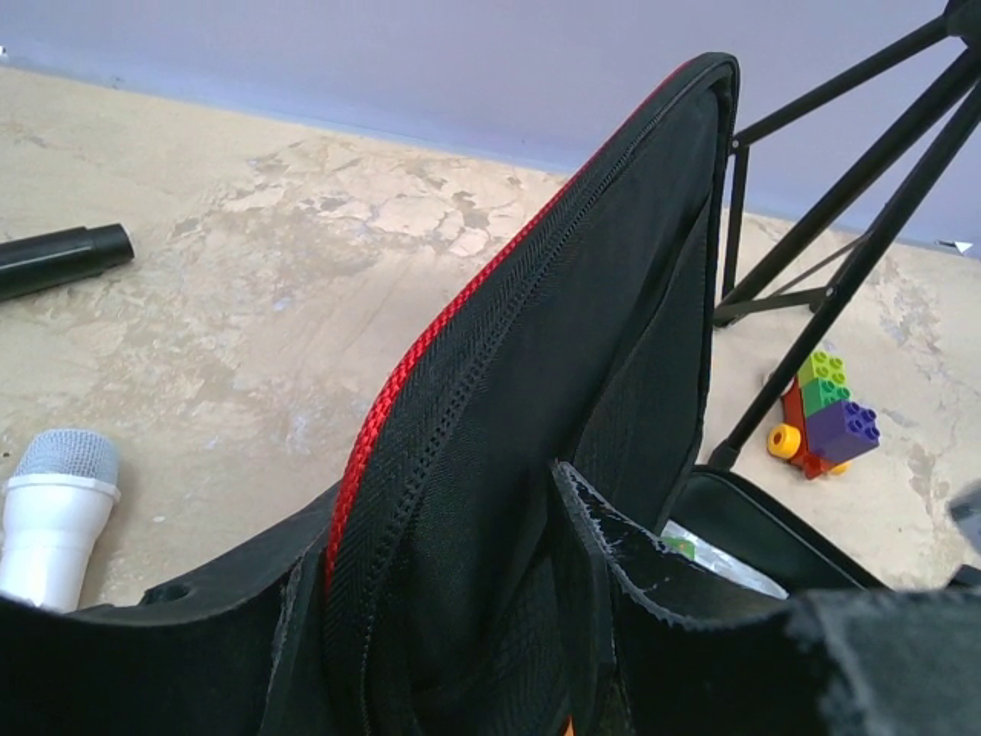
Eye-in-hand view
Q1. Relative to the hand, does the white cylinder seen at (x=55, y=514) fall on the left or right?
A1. left

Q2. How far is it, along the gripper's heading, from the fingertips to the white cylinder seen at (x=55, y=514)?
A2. 2.4 in

